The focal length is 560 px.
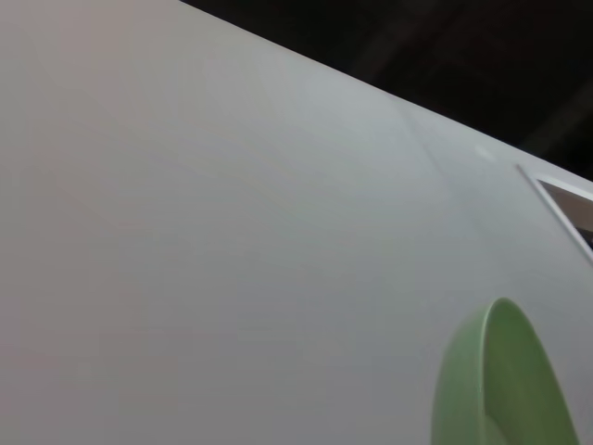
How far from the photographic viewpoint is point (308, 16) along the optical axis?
5.631ft

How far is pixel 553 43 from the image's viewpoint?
2032 mm

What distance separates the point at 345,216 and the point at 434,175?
240 millimetres

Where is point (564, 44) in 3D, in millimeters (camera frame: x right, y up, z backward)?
(986, 647, -2048)

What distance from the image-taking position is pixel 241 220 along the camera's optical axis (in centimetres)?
46.0

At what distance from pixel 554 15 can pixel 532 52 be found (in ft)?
0.454

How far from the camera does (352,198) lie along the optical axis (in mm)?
584

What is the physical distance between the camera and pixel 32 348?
0.977 feet

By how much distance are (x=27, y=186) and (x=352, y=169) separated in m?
0.356

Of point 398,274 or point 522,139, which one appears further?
point 522,139

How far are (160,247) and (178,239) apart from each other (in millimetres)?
18

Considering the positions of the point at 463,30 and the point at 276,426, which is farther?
the point at 463,30

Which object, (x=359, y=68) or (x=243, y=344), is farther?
(x=359, y=68)

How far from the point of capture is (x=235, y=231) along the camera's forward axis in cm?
44.8

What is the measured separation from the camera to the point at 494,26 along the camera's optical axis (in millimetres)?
1920

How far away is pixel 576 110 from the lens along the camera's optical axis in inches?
90.37

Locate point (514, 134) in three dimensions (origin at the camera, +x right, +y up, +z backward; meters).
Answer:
(0.909, 0.365, -2.306)
